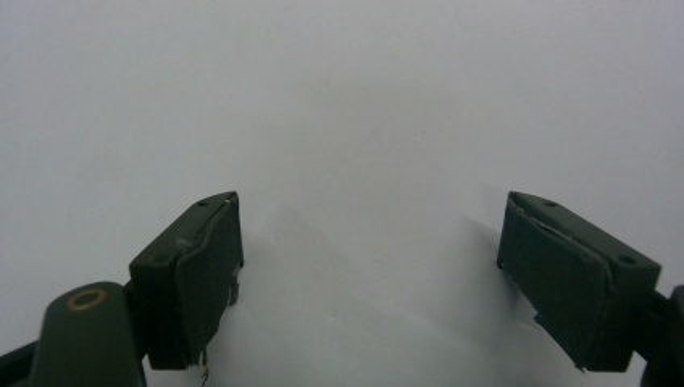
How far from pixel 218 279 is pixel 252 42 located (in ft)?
0.38

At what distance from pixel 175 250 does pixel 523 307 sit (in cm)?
9.4

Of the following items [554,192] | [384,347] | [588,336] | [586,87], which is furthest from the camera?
[586,87]

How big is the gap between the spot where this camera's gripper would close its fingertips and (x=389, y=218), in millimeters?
7

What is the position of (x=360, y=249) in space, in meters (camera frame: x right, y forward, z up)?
(0.006, 0.108, -0.017)

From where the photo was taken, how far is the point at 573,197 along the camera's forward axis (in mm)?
119

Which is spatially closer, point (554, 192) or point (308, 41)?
point (554, 192)

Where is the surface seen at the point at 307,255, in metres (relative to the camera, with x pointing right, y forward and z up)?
(-0.010, 0.107, -0.019)

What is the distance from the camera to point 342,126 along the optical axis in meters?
0.13

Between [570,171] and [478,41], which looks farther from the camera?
[478,41]

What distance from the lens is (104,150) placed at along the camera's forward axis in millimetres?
125

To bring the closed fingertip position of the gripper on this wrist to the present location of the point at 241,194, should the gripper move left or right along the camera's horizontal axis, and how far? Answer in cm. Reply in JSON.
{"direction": "left", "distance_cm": 4.2}

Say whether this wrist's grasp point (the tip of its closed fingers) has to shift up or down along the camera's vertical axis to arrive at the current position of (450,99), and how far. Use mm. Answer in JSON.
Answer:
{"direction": "up", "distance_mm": 44}

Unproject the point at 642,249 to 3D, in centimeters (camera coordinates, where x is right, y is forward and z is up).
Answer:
(9.5, 11.0, -1.8)

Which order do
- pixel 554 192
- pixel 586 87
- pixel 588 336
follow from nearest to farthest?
pixel 588 336, pixel 554 192, pixel 586 87

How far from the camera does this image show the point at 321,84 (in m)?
0.14

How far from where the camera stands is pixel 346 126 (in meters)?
0.13

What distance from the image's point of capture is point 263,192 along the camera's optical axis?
118 millimetres

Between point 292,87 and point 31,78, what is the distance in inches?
4.23

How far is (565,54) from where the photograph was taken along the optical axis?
0.15 meters

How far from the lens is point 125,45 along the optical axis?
15.2cm

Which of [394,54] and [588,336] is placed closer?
[588,336]

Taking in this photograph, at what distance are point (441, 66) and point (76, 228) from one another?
0.483 ft

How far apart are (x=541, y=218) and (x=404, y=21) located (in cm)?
12.2

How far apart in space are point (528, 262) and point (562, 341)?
0.02 metres

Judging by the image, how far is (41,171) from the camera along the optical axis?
0.397 feet

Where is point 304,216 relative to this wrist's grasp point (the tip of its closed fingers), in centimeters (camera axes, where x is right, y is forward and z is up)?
(-2.1, 0.1, -0.1)
